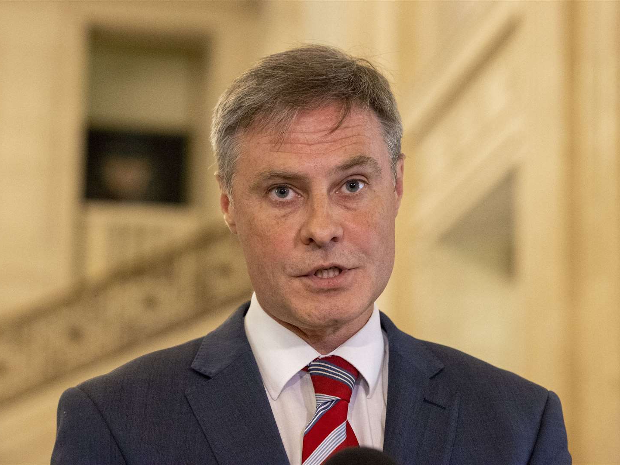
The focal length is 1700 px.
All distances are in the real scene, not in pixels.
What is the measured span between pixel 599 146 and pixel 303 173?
16.3 feet

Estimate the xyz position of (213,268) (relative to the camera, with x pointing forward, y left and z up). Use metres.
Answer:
(21.24, 1.20, -0.45)

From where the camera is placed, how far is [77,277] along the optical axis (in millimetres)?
21590

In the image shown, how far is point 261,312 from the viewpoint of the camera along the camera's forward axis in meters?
3.80

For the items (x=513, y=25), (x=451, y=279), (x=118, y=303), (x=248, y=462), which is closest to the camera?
(x=248, y=462)

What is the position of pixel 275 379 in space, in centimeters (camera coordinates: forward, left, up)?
(364, 7, -32)

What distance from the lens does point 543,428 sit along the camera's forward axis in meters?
3.60

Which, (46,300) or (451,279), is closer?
(451,279)

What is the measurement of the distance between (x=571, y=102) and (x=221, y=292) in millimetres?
12288

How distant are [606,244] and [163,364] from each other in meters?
4.58

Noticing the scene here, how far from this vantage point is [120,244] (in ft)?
71.9

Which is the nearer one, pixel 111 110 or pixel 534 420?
pixel 534 420

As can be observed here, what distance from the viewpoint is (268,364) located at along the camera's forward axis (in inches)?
145

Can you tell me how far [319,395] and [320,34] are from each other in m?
15.7

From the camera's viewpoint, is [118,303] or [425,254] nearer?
[425,254]

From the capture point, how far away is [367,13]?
15.9 m

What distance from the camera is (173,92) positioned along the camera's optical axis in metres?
24.3

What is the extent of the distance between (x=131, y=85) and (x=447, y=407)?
815 inches

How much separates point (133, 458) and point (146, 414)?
0.51 ft

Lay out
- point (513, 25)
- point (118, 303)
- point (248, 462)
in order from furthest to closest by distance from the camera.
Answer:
point (118, 303) > point (513, 25) > point (248, 462)

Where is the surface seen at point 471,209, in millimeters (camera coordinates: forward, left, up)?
(12714, -1207, 169)

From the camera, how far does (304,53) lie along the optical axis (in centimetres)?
372

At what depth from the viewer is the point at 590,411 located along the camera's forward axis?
807 cm
